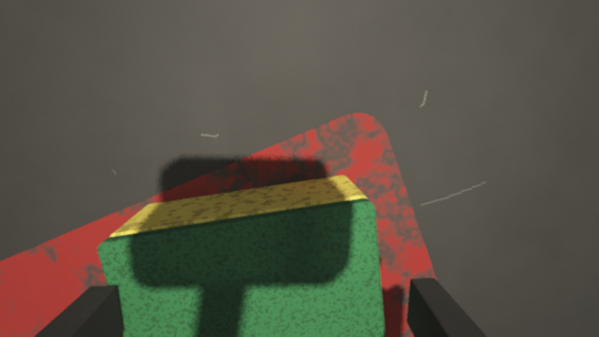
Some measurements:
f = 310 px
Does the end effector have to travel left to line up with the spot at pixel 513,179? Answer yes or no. No.
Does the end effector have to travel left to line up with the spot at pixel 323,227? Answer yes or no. No.
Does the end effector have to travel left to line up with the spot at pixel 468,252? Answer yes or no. No.
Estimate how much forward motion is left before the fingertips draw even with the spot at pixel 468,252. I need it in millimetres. 50 millimetres.
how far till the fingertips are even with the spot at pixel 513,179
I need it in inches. 2.0 inches.
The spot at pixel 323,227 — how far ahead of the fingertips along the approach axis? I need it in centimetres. 0.5 centimetres.
